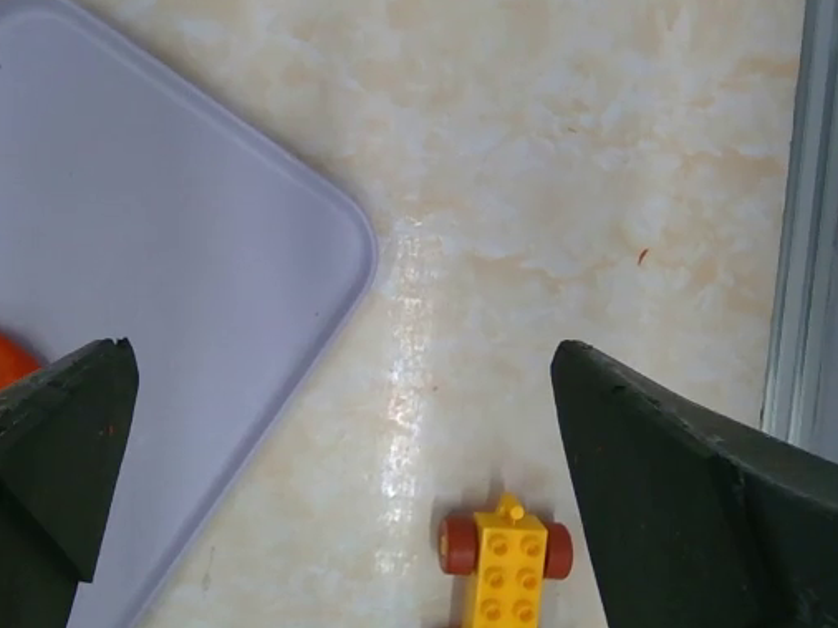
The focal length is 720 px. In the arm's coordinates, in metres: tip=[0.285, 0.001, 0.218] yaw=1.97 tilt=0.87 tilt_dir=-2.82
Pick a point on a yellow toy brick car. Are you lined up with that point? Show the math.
Yellow toy brick car: pixel (504, 549)
Going straight down, the gripper lands at: (308, 291)
Offset right in the image ≈ 0.093 m
Offset up in the image ≈ -0.122 m
Image right, in the arm's axes = (cos(yaw), sin(yaw)) = (cos(1.97), sin(1.97)) = (-0.389, 0.921)
Image up, in the arm's axes = (-sin(yaw), cos(yaw)) = (-0.921, -0.389)
Move = offset right × image right + offset up × image up = 0.093 × (-0.389, 0.921) + (-0.122) × (-0.921, -0.389) = (0.076, 0.133) m
Goal = tip + move = (0.285, 0.001) + (0.076, 0.133) = (0.361, 0.134) m
Length of the move = √(0.076² + 0.133²) = 0.153 m
Lined up (within 0.02 m)? 0.153 ≥ 0.02, so no
